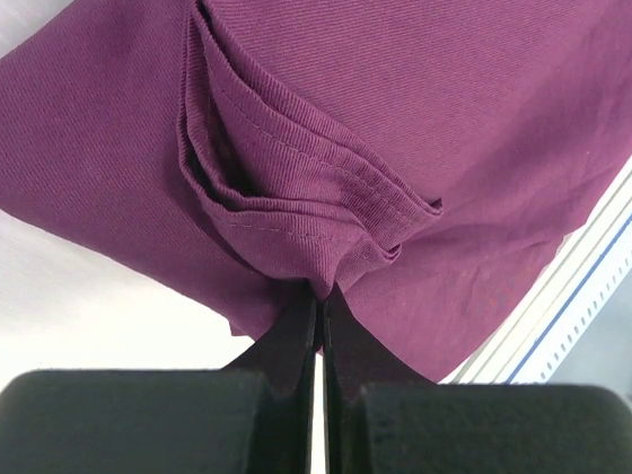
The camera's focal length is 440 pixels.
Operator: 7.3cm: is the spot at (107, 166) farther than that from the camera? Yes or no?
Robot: yes
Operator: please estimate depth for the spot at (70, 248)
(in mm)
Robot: The spot at (70, 248) has a depth from the camera of 155mm.
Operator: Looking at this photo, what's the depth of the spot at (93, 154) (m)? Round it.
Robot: From the viewpoint of this photo, the spot at (93, 154) is 0.11m away.
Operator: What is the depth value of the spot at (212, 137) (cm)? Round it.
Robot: The spot at (212, 137) has a depth from the camera of 11cm.
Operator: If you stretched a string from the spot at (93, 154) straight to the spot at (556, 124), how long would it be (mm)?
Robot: Between the spot at (93, 154) and the spot at (556, 124), the distance is 178mm.
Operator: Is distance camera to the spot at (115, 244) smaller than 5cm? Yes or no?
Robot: no
